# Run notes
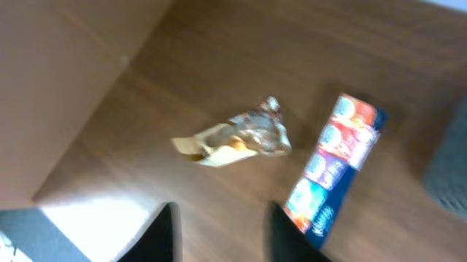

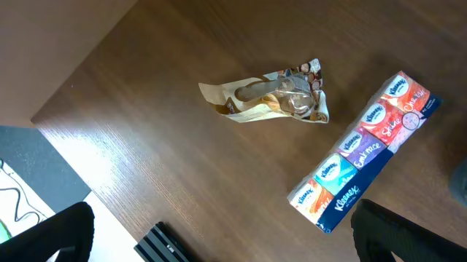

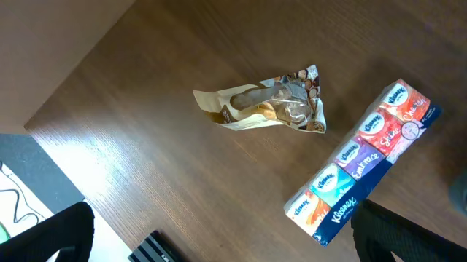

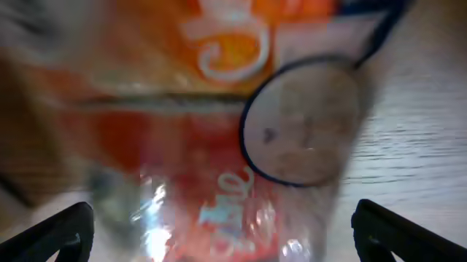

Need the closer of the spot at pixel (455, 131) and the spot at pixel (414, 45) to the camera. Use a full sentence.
Depth-wise, of the spot at pixel (455, 131) and the spot at pixel (414, 45), the nearer is the spot at pixel (414, 45).

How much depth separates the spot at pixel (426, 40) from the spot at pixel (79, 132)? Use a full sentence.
The depth gap between the spot at pixel (426, 40) and the farther spot at pixel (79, 132) is 0.8 inches.

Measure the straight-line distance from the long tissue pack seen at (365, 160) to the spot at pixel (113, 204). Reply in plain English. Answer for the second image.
Straight-line distance, the long tissue pack seen at (365, 160) to the spot at pixel (113, 204): 17.9 inches.

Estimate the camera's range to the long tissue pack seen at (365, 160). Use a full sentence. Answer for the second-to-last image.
The camera sees the long tissue pack seen at (365, 160) at a depth of 13.5 inches.

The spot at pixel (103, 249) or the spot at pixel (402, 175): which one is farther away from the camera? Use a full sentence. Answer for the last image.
Seen from the camera, of the spot at pixel (103, 249) and the spot at pixel (402, 175) the further one is the spot at pixel (103, 249).

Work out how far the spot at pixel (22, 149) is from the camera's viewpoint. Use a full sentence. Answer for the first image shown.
The spot at pixel (22, 149) has a depth from the camera of 18.5 inches.

